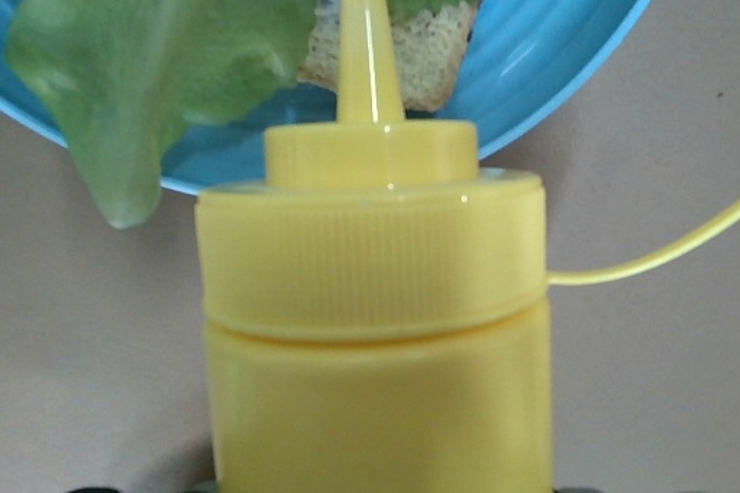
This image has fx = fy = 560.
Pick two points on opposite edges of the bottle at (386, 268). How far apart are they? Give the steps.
Real size ≈ 5.3 cm
Edge pixels: (203, 276), (545, 262)
Apparent size = sqrt((545 - 203)^2 + (276 - 262)^2) = 342 px
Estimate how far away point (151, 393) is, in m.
0.217
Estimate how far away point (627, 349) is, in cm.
23.1
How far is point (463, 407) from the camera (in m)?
0.072
